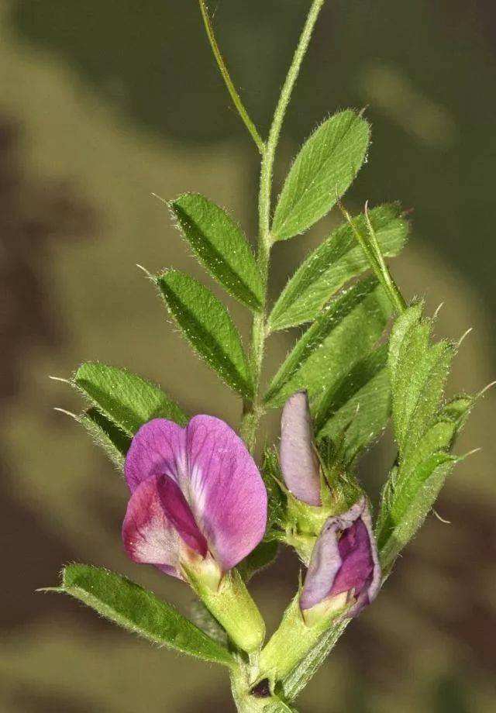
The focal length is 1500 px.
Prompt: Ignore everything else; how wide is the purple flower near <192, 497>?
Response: Roughly 1.7cm.

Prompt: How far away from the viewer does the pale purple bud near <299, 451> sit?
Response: Looks like 15.2cm.

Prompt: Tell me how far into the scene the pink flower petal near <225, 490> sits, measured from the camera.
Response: About 15.3cm.

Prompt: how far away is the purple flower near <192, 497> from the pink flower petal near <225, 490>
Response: roughly 0.6cm

